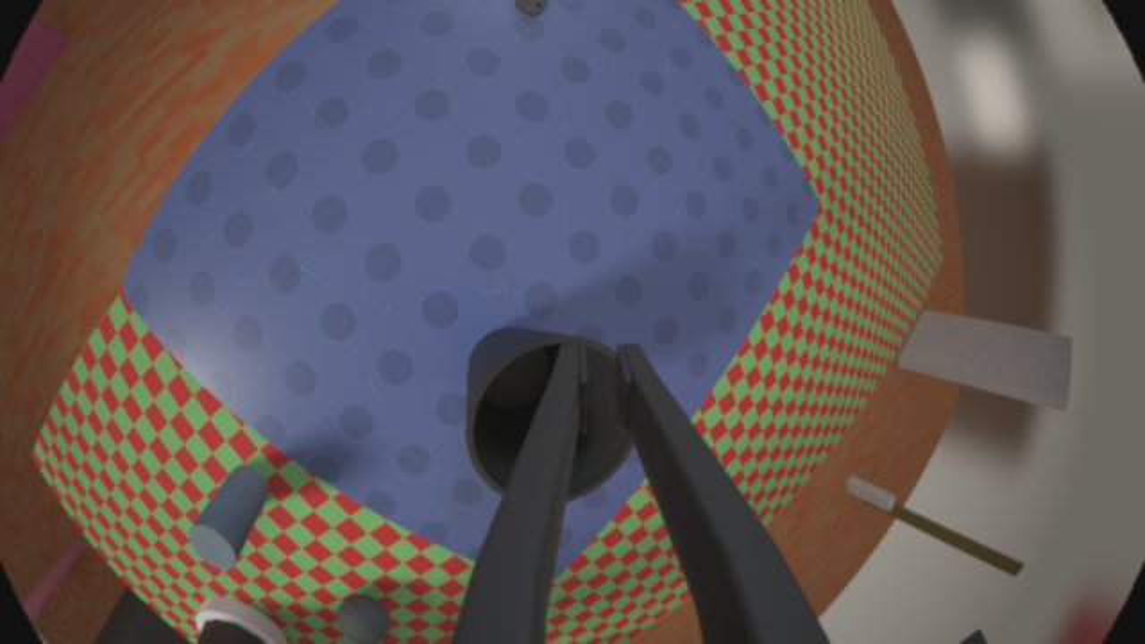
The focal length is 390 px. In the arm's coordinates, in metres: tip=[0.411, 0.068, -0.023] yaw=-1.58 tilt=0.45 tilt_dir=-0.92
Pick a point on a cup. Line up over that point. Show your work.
Cup: pixel (521, 403)
Where the gripper would land: (549, 339)
Gap right in the image ≈ 0.002 m
Gap up in the image ≈ -0.054 m
Image right, in the arm's axes = (cos(yaw), sin(yaw)) = (cos(-1.58), sin(-1.58)) = (-0.009, -1.000)
Image up, in the arm's axes = (-sin(yaw), cos(yaw)) = (1.000, -0.009)
Move = gap right * image right + gap up * image up = 0.002 * (-0.009, -1.000) + (-0.054) * (1.000, -0.009) = (-0.054, -0.002) m
Goal = tip + move = (0.411, 0.068) + (-0.054, -0.002) = (0.357, 0.066) m
Distance to move = sqrt((-0.054)^2 + (-0.002)^2) = 0.054 m
Lined up before moving (within 0.02 m)? 0.054 >= 0.02, so no
